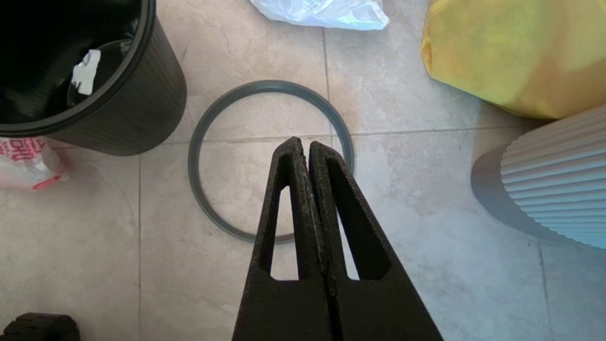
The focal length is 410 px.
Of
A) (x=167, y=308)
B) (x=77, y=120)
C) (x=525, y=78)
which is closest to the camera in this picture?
(x=77, y=120)

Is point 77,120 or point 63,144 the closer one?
point 77,120

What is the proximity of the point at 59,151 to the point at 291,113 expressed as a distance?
0.376 metres

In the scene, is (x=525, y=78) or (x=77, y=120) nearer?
(x=77, y=120)

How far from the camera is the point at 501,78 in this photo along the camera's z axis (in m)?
0.548

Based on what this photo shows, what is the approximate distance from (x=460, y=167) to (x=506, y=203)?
0.312 ft

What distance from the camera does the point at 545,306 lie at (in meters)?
0.622

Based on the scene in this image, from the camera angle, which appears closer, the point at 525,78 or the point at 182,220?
the point at 525,78

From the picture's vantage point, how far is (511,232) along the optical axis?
635 mm

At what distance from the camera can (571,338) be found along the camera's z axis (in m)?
0.618

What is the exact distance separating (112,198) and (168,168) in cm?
9.8

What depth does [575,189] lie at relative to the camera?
437 mm

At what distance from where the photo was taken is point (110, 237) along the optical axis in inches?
23.85

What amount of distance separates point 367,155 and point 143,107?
33.8 centimetres

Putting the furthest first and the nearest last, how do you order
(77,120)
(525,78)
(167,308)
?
1. (167,308)
2. (525,78)
3. (77,120)

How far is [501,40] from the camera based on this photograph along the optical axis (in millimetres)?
531

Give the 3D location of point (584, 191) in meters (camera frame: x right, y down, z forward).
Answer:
(0.286, 0.022, 0.430)

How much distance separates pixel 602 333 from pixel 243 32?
2.331 ft

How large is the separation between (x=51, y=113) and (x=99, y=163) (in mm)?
103

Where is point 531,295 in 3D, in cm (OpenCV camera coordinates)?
(33.8, 18.5, 62.4)

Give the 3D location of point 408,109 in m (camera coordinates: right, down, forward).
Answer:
(0.164, -0.097, 0.651)

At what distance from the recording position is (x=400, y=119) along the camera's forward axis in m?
0.648

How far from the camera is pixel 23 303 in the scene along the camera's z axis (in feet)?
1.920
